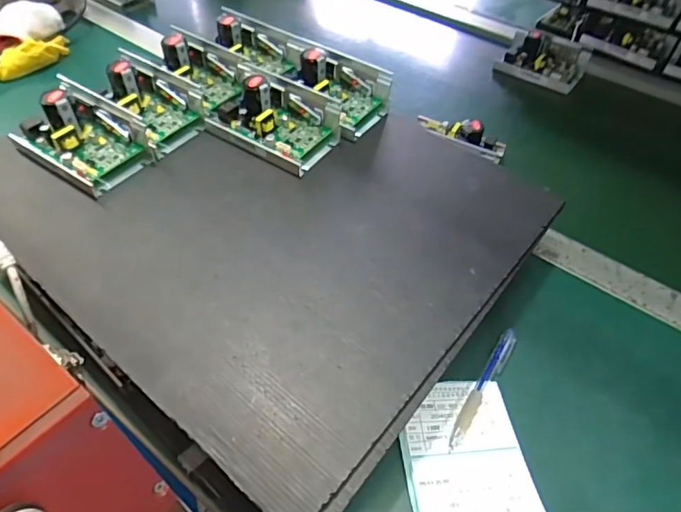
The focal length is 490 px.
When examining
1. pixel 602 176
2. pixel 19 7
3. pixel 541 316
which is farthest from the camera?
pixel 602 176

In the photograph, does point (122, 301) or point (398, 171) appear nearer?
point (122, 301)

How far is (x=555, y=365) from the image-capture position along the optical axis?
0.453 metres

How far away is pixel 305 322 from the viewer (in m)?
0.393

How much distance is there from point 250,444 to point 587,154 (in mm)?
1125

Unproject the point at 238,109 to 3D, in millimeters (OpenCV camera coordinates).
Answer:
(-109, -156, 522)

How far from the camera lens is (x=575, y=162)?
120.3cm

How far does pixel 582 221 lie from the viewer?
1220 mm

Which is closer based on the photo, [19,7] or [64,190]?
[64,190]

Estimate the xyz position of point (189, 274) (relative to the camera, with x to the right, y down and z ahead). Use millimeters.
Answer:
(-128, 15, 417)

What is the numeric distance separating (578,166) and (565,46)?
491mm

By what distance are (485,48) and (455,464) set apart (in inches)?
28.99

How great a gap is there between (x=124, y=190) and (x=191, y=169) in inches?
2.66

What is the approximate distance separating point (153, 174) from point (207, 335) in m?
0.203

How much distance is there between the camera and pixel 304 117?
1.755 feet

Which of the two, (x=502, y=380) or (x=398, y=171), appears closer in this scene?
(x=502, y=380)

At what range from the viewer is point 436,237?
461mm

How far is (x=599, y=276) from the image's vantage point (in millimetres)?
526

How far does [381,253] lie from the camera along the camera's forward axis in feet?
1.458

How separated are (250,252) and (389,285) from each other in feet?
0.413

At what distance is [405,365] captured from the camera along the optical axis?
373 mm

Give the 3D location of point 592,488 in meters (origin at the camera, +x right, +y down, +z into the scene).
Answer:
(0.196, 0.181, 0.381)

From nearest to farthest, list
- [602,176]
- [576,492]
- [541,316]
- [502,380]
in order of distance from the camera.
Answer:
[576,492]
[502,380]
[541,316]
[602,176]
